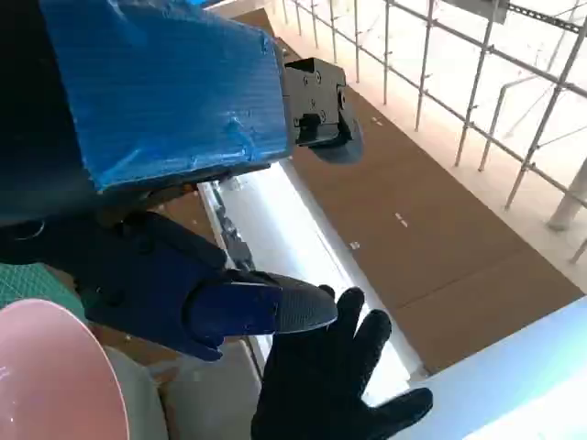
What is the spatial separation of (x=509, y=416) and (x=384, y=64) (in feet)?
11.225

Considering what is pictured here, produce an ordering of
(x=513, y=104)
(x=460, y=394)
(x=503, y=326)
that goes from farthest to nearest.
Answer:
(x=513, y=104), (x=503, y=326), (x=460, y=394)

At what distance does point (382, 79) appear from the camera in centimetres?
375.1

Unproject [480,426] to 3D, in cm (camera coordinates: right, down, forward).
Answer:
(49.7, 54.2, 94.3)

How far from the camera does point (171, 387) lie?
1.573 metres

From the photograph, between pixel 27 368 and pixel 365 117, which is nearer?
pixel 27 368

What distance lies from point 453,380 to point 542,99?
2.302m

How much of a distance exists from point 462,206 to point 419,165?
0.475 m

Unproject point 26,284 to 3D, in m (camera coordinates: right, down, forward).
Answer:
(-0.349, 0.082, 0.467)

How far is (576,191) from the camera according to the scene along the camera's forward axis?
2.312m

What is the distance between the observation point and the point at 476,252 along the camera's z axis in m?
2.136

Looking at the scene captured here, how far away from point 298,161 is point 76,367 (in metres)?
2.662

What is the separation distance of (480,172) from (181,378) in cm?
261.3

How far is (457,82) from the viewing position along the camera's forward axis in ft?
9.861

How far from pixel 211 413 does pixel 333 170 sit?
1.883 metres

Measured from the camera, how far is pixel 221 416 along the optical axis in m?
1.464

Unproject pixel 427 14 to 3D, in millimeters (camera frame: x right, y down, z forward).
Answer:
(1132, -1741, 2979)

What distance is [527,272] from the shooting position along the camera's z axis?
6.599 ft

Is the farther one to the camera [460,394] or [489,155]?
[489,155]

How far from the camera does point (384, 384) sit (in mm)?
1854

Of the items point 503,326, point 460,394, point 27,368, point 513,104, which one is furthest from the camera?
point 513,104

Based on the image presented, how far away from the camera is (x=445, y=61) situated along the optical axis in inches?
119.64

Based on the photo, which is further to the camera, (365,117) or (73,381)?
(365,117)
